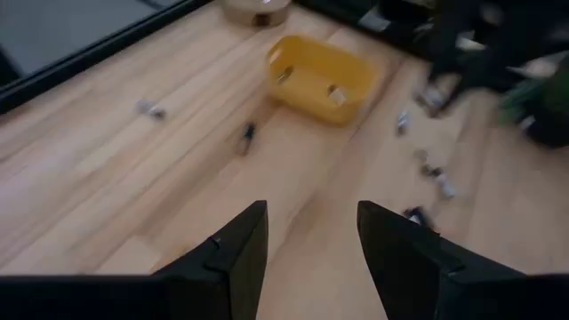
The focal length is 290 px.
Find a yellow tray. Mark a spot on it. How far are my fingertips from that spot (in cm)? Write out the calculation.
Where the fingertips would meet: at (313, 212), depth ≈ 11.0 cm
Yellow tray: at (321, 78), depth ≈ 47.4 cm
Ahead = object depth − fingertip depth = 47.4 − 11.0 = 36.4 cm
Right of the fingertips ≈ 4.7 cm
Down from the fingertips ≈ -15.7 cm
Straight-line distance = √(ahead² + right² + down²) = √(36.4² + 4.7² + (-15.7)²) = 39.9 cm
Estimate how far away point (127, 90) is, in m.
0.415
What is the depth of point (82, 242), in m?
0.290
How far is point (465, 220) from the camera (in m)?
0.360
